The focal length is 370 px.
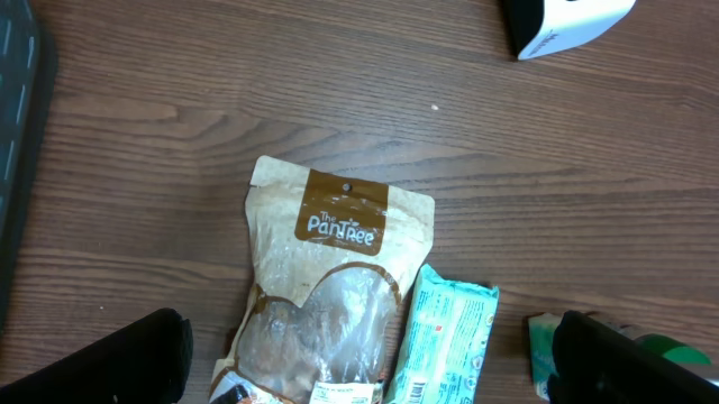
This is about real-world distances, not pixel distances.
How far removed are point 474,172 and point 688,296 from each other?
10.74 inches

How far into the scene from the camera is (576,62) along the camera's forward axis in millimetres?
354

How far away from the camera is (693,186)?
37.8cm

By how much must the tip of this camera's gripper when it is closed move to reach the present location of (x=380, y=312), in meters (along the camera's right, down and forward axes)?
(0.016, 0.055, 0.200)

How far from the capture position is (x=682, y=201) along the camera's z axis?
1.233ft

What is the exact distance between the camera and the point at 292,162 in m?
0.307

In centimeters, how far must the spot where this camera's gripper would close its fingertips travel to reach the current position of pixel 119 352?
5.3

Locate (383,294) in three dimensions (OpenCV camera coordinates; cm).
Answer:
(1.8, 7.5, 29.6)

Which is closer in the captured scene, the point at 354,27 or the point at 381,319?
the point at 381,319

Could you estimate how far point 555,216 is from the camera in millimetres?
351

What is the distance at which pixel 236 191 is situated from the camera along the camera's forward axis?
300mm

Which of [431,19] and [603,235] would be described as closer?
[431,19]

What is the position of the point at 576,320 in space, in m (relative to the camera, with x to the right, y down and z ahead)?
(0.051, 0.028, 0.085)

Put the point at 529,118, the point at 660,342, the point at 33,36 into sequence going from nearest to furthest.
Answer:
the point at 33,36
the point at 660,342
the point at 529,118

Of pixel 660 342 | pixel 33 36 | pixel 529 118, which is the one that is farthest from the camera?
pixel 529 118

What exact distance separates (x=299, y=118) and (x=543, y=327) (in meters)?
0.288

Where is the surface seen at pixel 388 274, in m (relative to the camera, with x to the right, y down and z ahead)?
(0.022, 0.058, 0.297)

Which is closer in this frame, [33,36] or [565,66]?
[33,36]

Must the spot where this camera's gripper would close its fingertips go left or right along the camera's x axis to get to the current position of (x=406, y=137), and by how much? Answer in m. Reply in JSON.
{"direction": "right", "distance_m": 0.041}

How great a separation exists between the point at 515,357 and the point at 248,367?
0.243 meters

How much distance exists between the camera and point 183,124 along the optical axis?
0.293 m

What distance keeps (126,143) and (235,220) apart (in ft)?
0.339

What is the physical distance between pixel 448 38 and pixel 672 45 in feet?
0.804

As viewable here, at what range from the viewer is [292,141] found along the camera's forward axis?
0.307 metres

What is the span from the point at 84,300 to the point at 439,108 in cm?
33.2

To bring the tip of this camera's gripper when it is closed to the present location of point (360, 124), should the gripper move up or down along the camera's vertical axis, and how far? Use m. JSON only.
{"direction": "up", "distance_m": 0.102}

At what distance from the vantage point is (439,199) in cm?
33.0
